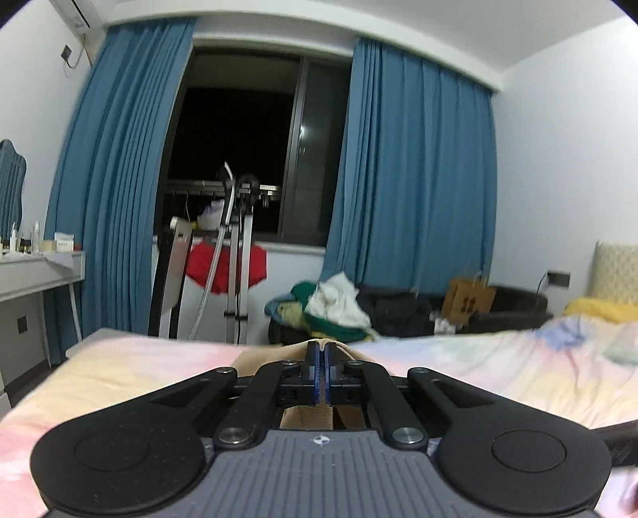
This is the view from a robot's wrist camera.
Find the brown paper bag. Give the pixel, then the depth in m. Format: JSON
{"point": [471, 299], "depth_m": 1.73}
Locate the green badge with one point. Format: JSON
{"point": null}
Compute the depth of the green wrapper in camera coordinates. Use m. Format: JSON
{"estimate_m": null}
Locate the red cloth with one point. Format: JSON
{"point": [223, 271]}
